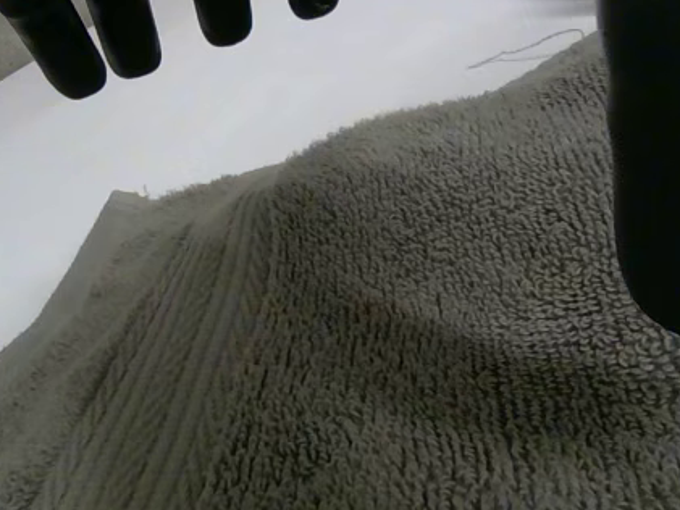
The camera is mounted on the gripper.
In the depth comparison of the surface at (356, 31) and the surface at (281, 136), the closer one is the surface at (281, 136).
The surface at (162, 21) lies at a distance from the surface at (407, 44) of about 28.3 centimetres.
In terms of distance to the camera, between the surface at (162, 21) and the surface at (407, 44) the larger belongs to the surface at (162, 21).
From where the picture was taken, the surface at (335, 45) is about 35.5 centimetres away.
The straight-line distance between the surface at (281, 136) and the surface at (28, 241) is 13.1 centimetres.
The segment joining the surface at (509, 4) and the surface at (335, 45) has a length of 9.7 centimetres.
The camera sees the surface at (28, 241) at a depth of 29.6 centimetres.
